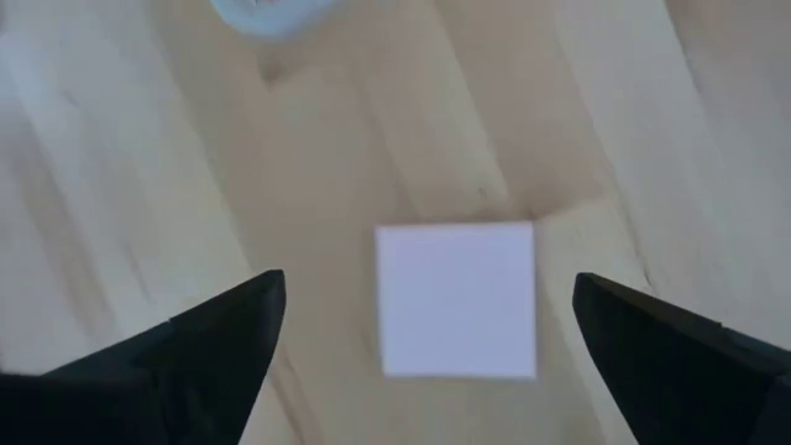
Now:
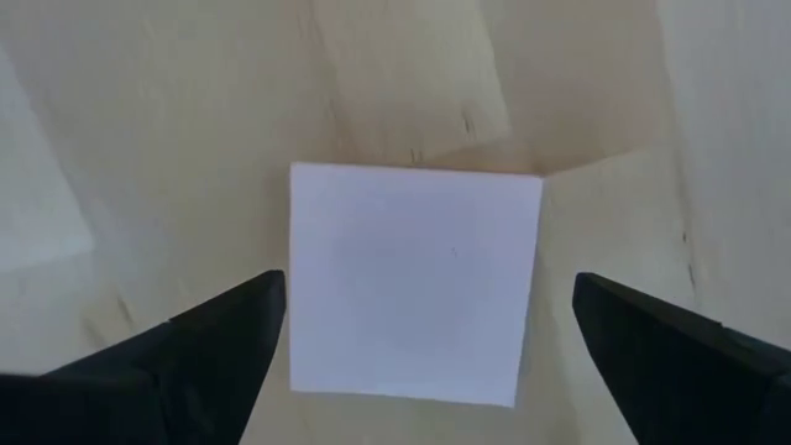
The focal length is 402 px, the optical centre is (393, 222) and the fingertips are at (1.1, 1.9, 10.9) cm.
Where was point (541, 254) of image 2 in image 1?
[540, 271]
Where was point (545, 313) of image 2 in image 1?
[548, 313]
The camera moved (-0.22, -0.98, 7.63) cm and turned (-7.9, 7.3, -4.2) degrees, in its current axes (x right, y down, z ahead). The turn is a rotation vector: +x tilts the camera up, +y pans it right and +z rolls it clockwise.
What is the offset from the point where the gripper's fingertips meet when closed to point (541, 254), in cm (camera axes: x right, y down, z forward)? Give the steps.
Same point in image 1: (540, 271)
Lens distortion: small
With the camera's turn undone = (540, 271) rotated by (7.9, -7.3, 4.2) degrees = (481, 223)
Disparity in x = 481 − 541 = -60 px
Pixels from centre = 481 − 393 = 88 px
Depth = (focal length × move right − pixels from centre × move ahead) / disparity = (402 × (-0.22) − 88 × 7.63) / (-60) = (-88.44 − 671.44) / (-60) = -759.88 / (-60) = 12.7 cm
Right of the camera = (x − centre x) × depth / focal length = (541 − 393) × 12.7 / 402 = 4.7 cm
Down from the camera = (y − centre y) × depth / focal length = (254 − 222) × 12.7 / 402 = 1.0 cm
From the fingertips = (right, down, depth) − fingertips = (4.7, 1.0, 12.7) − (1.1, 1.9, 10.9) = (3.6, -0.9, 1.8) cm
Between the fingers? no
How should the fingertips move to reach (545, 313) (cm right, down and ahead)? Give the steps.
Same point in image 1: (548, 313)
Lens distortion: small
With the camera's turn undone = (548, 313) rotated by (7.9, -7.3, 4.2) degrees = (484, 262)
Disparity in x = 484 − 545 = -61 px
Pixels from centre = 484 − 393 = 91 px
Depth = (focal length × move right − pixels from centre × move ahead) / disparity = (402 × (-0.22) − 91 × 7.63) / (-61) = (-88.44 − 694.33) / (-61) = -782.77 / (-61) = 12.8 cm
Right of the camera = (x − centre x) × depth / focal length = (545 − 393) × 12.8 / 402 = 4.8 cm
Down from the camera = (y − centre y) × depth / focal length = (313 − 222) × 12.8 / 402 = 2.9 cm
From the fingertips = (right, down, depth) − fingertips = (4.8, 2.9, 12.8) − (1.1, 1.9, 10.9) = (3.7, 1.0, 1.9) cm
Between the fingers? maybe
